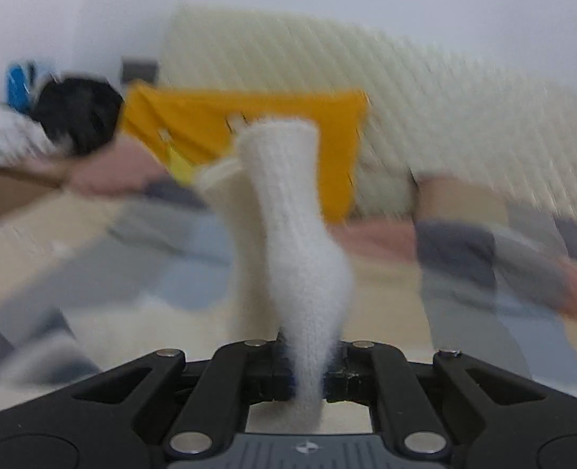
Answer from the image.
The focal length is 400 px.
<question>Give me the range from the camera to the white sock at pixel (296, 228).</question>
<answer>I'd estimate 0.116 meters.</answer>
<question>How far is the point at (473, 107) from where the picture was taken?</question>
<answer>Depth: 0.964 meters.</answer>
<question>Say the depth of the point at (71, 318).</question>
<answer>Estimated at 0.455 meters.</answer>
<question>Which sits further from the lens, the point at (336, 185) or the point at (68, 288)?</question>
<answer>The point at (336, 185), it's more distant.</answer>
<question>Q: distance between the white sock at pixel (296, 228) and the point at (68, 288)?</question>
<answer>The distance is about 0.517 meters.</answer>
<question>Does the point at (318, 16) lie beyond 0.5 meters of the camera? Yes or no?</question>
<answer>yes</answer>
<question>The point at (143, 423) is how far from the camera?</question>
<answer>Roughly 0.070 meters from the viewpoint.</answer>
